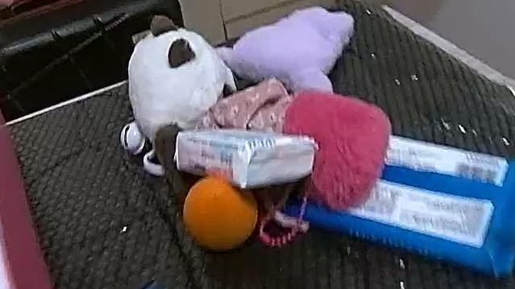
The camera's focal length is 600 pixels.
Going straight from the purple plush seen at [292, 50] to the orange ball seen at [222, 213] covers 17 centimetres.
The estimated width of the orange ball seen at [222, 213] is 4 centimetres.
